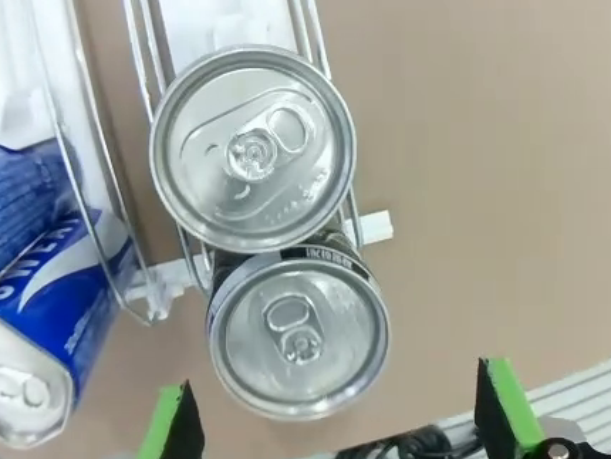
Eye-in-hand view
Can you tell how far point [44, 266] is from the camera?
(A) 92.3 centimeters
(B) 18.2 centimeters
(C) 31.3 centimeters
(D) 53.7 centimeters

(B)

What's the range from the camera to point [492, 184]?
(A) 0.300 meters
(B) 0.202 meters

(A)

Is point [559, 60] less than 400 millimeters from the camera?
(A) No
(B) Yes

(B)

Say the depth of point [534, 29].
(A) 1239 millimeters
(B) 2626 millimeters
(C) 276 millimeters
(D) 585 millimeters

(C)

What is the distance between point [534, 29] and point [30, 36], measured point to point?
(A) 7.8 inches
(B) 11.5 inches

(B)

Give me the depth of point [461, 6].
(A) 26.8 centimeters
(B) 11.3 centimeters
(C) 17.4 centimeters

(A)

